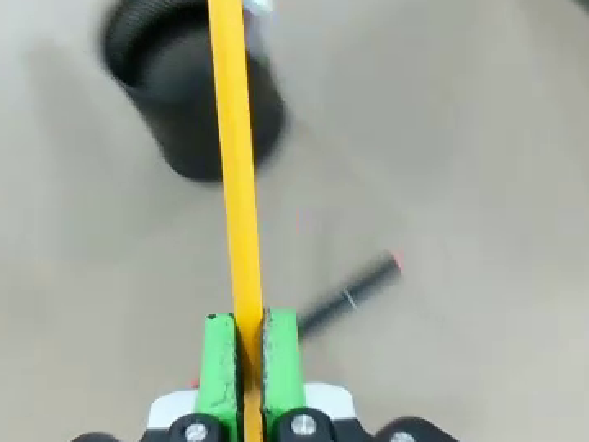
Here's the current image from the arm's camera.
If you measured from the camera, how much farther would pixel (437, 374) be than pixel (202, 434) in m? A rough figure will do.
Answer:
0.20
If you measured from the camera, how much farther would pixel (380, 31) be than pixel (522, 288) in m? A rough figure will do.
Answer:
0.06
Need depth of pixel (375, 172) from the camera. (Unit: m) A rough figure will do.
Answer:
0.34
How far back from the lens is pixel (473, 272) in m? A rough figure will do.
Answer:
0.31
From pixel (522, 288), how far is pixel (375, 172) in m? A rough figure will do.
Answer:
0.11
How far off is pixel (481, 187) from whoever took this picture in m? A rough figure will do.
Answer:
0.33
